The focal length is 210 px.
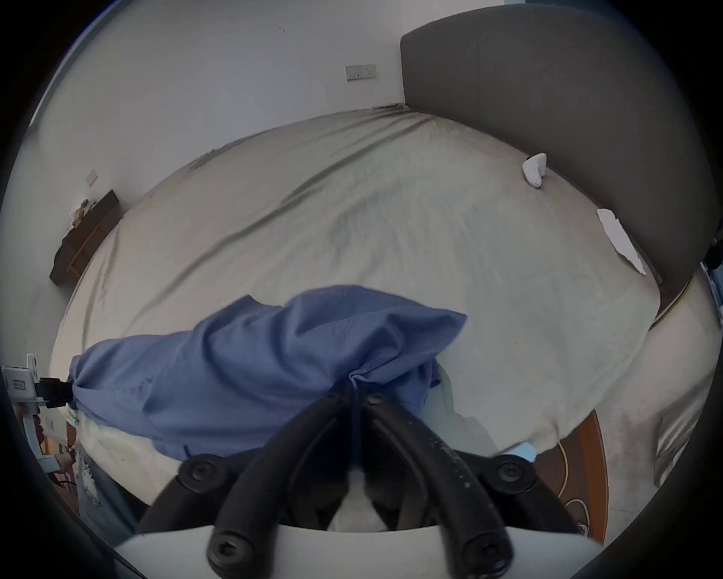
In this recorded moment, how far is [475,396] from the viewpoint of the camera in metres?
0.12

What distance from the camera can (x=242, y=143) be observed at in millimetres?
846

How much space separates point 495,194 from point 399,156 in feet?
0.69

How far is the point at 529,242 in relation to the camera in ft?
0.65

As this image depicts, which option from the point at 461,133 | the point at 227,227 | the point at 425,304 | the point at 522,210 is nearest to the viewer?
the point at 425,304

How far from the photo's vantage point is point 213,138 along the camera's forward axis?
2.917 feet

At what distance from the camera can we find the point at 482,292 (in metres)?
0.17

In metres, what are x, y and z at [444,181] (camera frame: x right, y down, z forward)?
(0.130, -0.170, 0.292)

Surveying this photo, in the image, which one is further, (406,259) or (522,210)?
(522,210)

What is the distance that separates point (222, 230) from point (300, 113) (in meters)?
1.16

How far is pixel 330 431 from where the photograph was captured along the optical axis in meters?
0.07

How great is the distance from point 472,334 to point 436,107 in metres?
1.05

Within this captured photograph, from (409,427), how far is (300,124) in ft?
4.10

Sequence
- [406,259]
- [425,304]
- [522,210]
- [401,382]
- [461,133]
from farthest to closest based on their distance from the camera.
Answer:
[461,133] → [522,210] → [406,259] → [425,304] → [401,382]

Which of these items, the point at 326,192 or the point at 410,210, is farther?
the point at 326,192

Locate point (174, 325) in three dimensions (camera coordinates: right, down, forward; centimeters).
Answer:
(-21.8, 4.1, 18.4)

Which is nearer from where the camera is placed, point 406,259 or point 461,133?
point 406,259

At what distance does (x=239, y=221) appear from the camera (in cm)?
29.0

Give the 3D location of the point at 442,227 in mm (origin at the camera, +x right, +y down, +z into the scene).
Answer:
(91, -70, 224)

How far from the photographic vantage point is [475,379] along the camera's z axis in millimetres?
127

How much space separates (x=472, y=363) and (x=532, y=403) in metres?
0.06

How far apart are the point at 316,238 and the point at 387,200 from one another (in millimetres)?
111

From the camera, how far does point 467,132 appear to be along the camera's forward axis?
0.52 meters
